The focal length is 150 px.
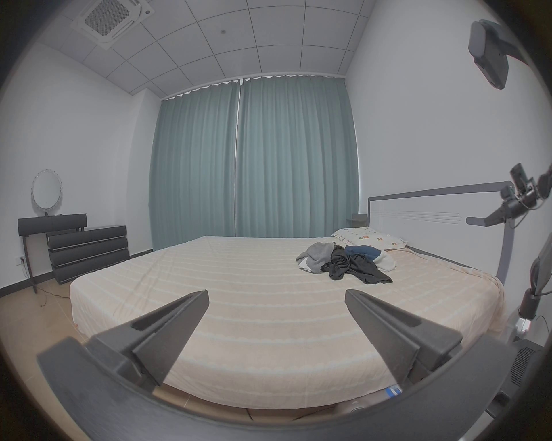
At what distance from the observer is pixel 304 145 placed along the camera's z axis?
73.41 inches

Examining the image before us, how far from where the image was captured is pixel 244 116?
6.188 ft

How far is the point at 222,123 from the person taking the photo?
191.1cm

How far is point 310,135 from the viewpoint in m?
1.850

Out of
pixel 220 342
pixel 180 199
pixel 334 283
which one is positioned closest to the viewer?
pixel 220 342

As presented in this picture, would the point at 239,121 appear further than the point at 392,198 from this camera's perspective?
Yes

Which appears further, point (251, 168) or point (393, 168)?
point (251, 168)

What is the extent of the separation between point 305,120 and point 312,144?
0.377 m

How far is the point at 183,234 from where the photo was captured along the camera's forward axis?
207.2cm

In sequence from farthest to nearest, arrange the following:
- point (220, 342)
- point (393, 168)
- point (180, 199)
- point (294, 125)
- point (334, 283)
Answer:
point (180, 199)
point (294, 125)
point (393, 168)
point (334, 283)
point (220, 342)

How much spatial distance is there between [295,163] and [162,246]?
2506mm

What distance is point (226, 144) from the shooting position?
6.333 feet

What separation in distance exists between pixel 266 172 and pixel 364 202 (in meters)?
1.333

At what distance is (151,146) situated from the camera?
200.3cm

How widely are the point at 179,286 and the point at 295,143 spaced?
2.001 metres

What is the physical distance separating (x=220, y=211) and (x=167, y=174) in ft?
3.753

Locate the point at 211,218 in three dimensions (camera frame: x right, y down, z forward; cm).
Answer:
(-89.8, -2.0, 201.6)

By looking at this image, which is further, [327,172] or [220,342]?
[327,172]

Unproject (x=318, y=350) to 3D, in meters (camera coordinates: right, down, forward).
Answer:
(0.099, 0.298, 0.265)

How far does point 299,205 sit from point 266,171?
0.626m

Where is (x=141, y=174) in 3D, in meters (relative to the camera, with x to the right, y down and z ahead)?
(-2.217, -0.759, 1.881)

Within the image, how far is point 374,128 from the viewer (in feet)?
4.304

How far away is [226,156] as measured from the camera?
1.942m
